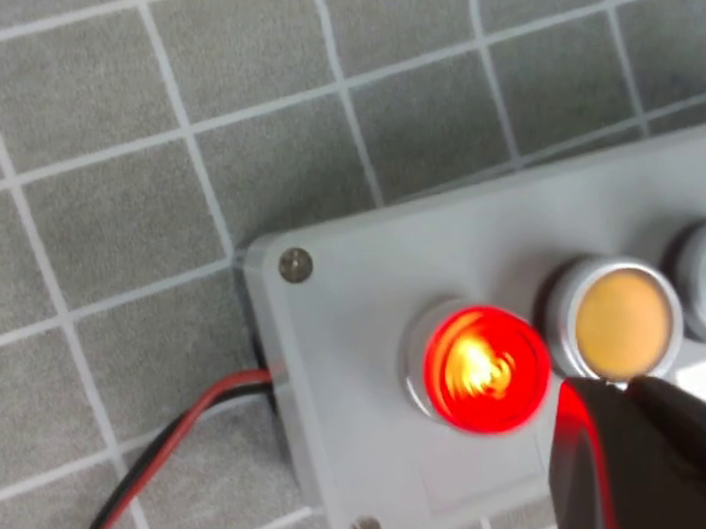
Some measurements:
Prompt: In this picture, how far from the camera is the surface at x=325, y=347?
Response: 146 millimetres.

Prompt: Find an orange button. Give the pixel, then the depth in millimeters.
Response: x=620, y=319, 152 millimetres

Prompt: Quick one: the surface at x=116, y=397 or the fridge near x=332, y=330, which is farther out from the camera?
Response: I don't see the fridge anywhere in the frame.

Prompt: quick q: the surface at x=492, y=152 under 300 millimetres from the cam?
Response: Yes.

